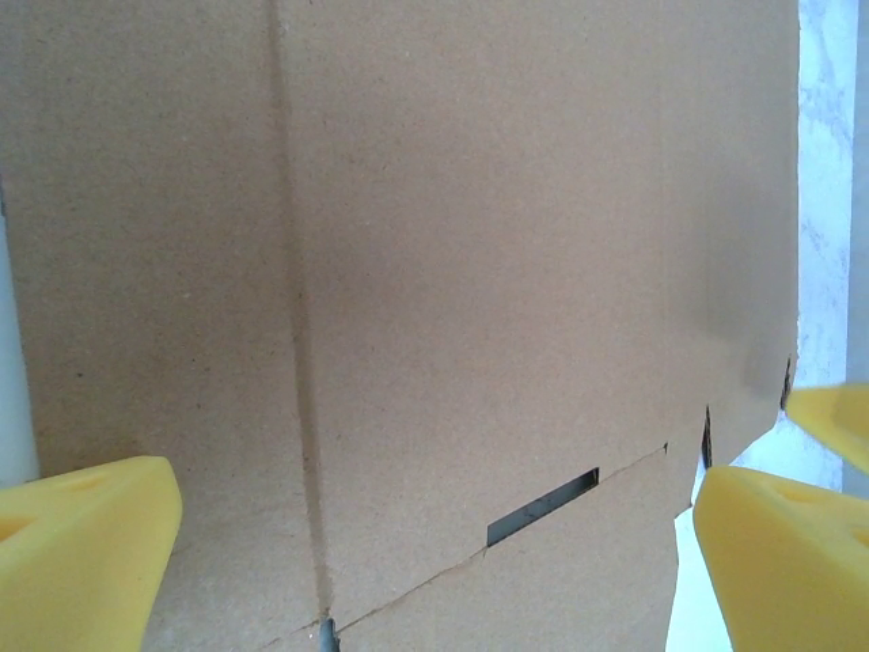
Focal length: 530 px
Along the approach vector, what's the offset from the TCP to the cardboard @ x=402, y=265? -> 55 millimetres
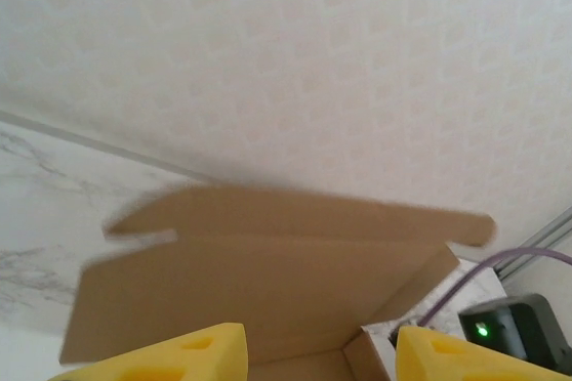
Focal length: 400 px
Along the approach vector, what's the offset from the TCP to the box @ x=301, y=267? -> 170 millimetres
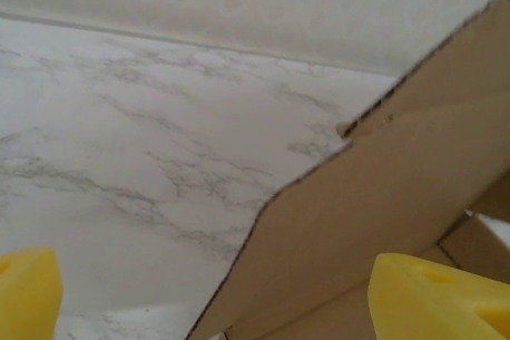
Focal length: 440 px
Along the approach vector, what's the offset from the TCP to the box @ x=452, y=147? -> 89 millimetres
